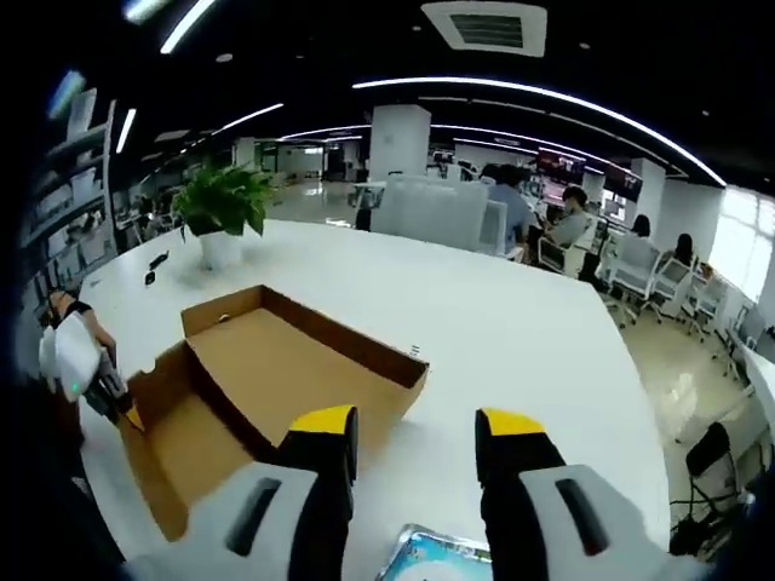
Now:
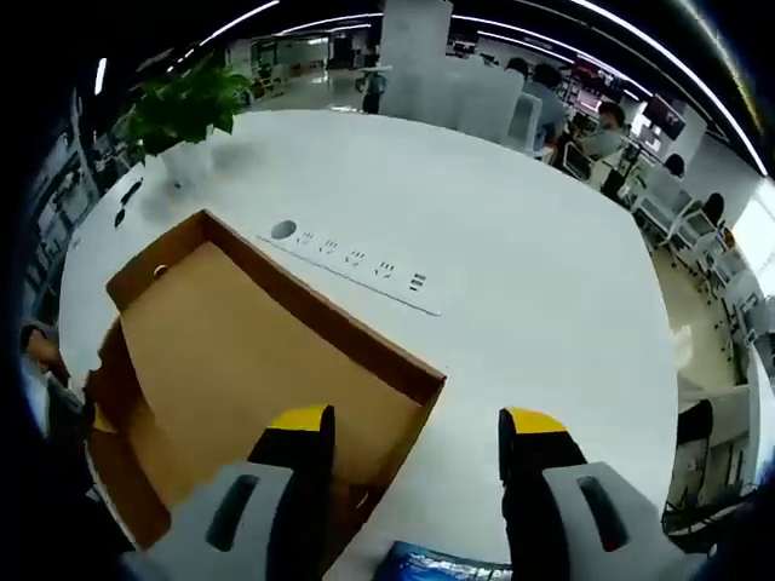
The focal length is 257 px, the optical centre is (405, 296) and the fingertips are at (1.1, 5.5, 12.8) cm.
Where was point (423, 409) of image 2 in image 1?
[410, 392]
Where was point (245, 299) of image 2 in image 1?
[302, 343]
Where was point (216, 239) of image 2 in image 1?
[270, 306]
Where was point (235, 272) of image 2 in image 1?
[288, 329]
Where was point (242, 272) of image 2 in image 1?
[295, 329]
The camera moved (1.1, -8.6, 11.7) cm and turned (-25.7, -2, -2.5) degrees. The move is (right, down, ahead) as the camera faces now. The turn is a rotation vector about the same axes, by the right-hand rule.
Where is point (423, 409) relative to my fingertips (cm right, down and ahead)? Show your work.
In image 1: (410, 392)
Lens distortion: small
Corrected for the turn = (410, 392) rotated by (25.7, 2, 2.5) degrees = (417, 273)
Disparity in y = 273 - 409 = -136 px
Pixels from centre = 273 - 296 = -23 px
Depth = (focal length × move down - pixels from centre × move ahead) / disparity = (257 × (-8.6) - (-23) × 11.7) / (-136) = (-2210.2 - (-269.1)) / (-136) = -1941.1 / (-136) = 14.3 cm
Right of the camera ≈ 1.1 cm
Down from the camera ≈ 6.8 cm
From the fingertips = (right, down, depth) - fingertips = (1.1, 6.8, 14.3) - (1.1, 5.5, 12.8) = (0.0, 1.3, 1.5) cm
Between the fingers? no
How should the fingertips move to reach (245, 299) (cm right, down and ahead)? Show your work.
In image 1: (302, 343)
Lens distortion: too large to triangulate
Depth ≈ 18.4 cm
Right of the camera ≈ -13.4 cm
Down from the camera ≈ 0.3 cm
From the fingertips = (right, down, depth) - fingertips = (-13.4, 0.3, 18.4) - (1.1, 5.5, 12.8) = (-14.5, -5.2, 5.6) cm
Between the fingers? no
